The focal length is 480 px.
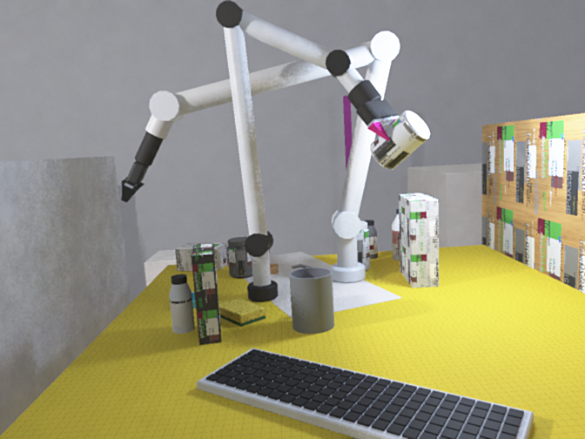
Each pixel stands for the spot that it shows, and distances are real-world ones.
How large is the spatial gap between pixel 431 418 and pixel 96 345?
62.8 cm

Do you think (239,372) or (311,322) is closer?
(239,372)

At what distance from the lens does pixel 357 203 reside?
1186mm

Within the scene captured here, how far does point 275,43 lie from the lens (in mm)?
1029

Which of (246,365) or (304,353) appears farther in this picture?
(304,353)

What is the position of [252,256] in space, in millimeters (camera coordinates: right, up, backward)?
(-89, -84, -1093)

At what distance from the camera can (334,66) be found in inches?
40.18

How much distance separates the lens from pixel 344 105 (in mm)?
2851

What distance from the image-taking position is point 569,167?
1036mm

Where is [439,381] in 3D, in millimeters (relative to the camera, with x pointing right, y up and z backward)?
(212, -233, -683)

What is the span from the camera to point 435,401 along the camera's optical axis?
1.963 ft

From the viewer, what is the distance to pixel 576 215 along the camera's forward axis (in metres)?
1.021

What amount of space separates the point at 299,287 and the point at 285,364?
0.179 metres

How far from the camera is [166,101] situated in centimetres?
110.4

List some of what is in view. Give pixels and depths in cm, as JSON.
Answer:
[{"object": "sponge", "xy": [241, 312], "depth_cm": 96.1}, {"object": "can", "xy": [400, 140], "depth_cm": 96.8}, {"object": "box", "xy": [206, 293], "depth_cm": 86.0}, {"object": "bottle", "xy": [181, 305], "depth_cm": 92.7}]

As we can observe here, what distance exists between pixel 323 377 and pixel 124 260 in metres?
1.006

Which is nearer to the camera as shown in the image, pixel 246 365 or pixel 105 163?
pixel 246 365

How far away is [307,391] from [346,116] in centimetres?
239.1
